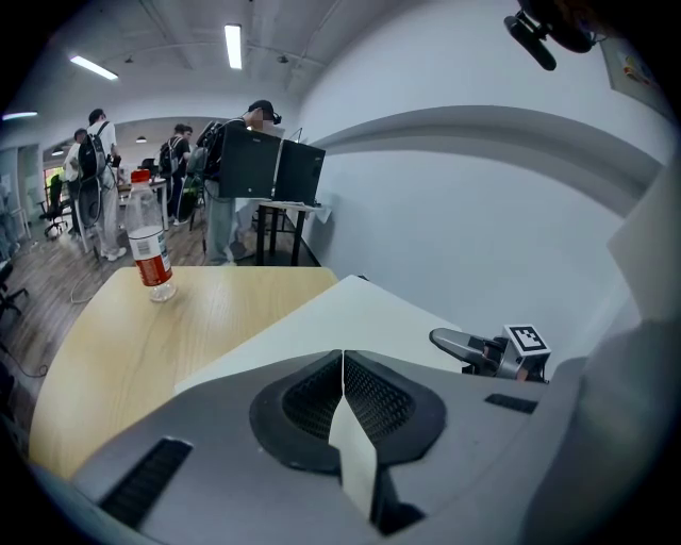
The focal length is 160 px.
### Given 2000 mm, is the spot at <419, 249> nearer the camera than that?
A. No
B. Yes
B

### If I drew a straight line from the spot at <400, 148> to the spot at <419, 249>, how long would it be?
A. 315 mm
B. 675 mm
B

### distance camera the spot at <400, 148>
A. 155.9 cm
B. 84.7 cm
B

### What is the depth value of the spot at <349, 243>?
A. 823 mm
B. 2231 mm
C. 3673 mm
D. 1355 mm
D

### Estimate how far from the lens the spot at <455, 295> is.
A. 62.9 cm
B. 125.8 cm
A

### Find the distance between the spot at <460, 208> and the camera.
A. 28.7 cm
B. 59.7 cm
B

